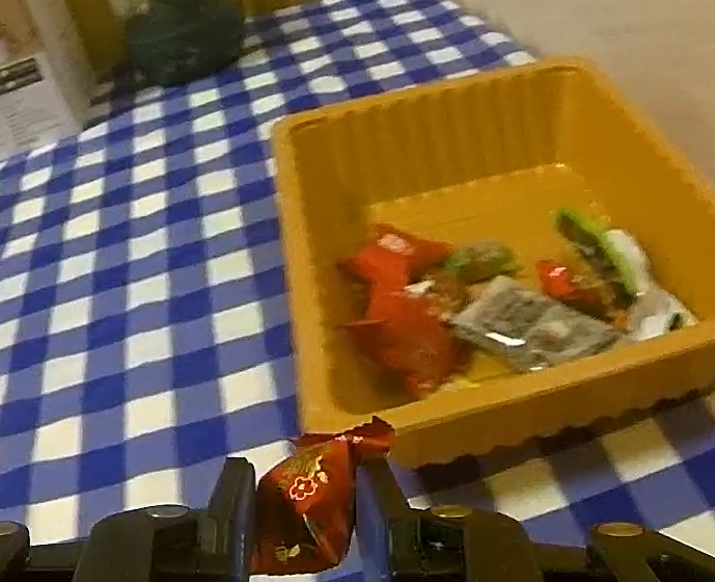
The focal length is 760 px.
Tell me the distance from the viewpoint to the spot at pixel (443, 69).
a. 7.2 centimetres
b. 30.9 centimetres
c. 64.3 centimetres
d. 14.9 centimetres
c
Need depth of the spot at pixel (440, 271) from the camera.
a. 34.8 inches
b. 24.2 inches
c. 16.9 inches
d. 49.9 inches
c
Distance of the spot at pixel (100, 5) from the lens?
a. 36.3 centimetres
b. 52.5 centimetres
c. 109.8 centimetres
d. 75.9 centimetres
d
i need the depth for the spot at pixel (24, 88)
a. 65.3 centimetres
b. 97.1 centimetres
a
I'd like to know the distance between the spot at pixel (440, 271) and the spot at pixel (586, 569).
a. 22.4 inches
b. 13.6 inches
b
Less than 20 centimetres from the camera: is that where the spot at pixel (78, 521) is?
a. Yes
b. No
b
